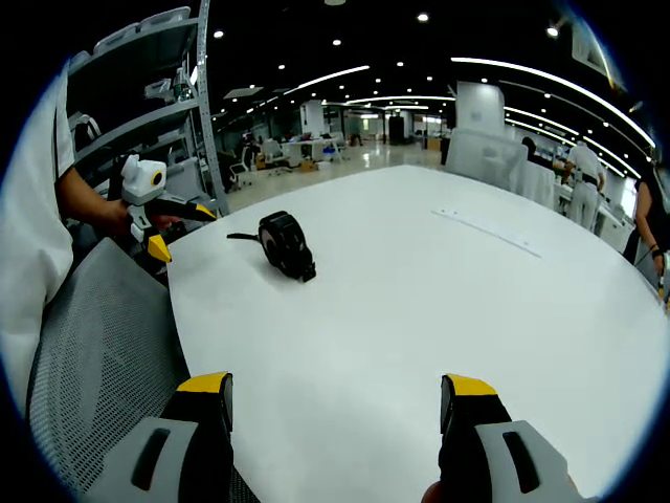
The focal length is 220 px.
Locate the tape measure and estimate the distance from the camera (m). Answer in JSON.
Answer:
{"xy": [286, 244], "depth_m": 0.307}

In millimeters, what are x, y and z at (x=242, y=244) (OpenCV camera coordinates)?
(-205, -44, 440)

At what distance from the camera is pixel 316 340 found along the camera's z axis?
22.7cm

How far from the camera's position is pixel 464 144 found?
90.8 centimetres

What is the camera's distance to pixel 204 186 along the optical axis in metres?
1.146

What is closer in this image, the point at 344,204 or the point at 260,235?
the point at 260,235

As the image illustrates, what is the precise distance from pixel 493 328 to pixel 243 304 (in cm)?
31.9

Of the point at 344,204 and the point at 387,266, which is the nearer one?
the point at 387,266

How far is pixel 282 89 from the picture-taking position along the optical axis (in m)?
4.331

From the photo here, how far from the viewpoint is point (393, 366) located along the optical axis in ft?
0.639

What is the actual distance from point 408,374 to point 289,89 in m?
6.485

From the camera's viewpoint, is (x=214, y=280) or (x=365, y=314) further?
(x=214, y=280)

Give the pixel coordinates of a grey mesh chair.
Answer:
[94, 347]

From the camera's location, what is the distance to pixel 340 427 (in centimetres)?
15.0

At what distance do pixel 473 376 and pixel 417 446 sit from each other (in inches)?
3.54

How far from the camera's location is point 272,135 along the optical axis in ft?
17.419

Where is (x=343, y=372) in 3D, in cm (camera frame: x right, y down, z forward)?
(0.5, 10.2, 19.4)

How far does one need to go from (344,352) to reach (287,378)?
2.50 inches

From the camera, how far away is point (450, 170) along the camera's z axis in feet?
3.304
